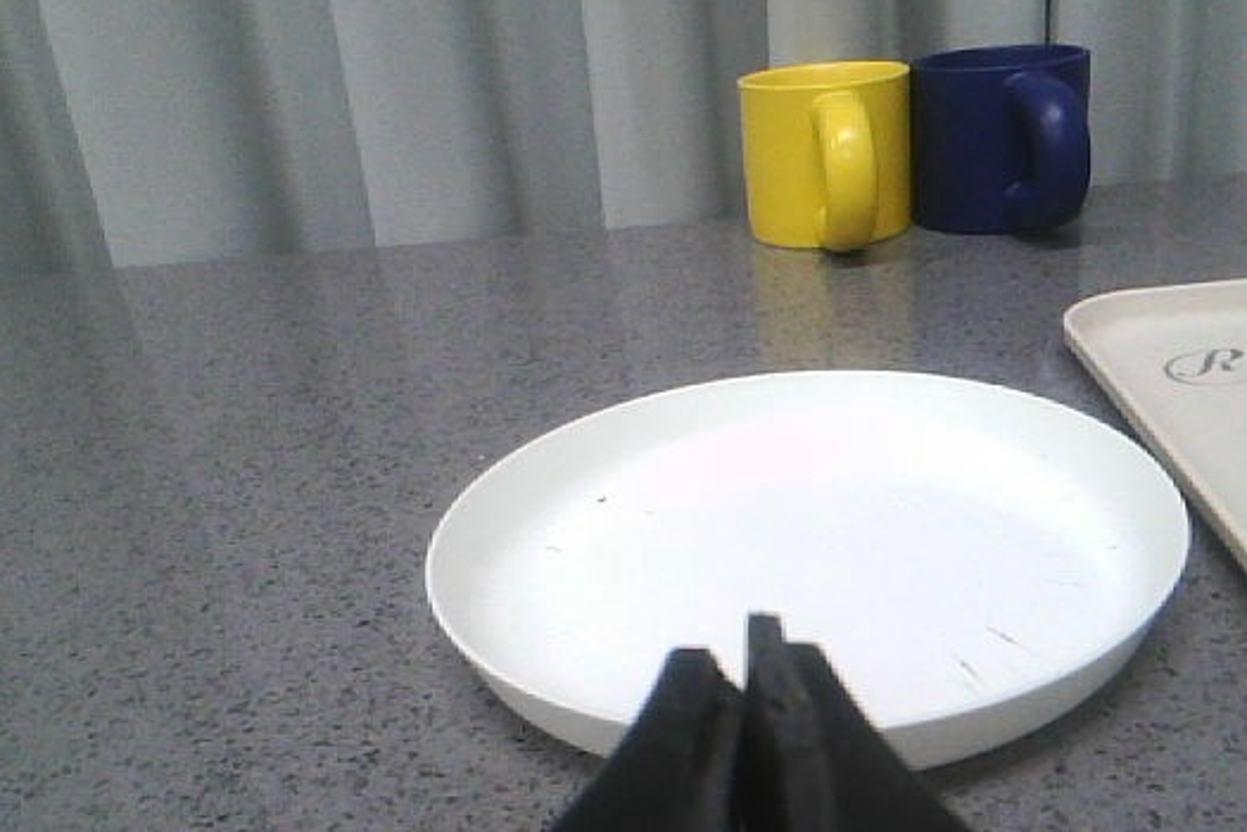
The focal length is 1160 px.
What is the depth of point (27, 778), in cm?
25.1
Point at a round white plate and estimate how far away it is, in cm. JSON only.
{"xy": [811, 550], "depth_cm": 31.1}
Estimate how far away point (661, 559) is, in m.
0.31
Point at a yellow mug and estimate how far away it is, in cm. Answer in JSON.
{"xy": [825, 158], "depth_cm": 54.7}
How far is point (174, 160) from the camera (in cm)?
66.0
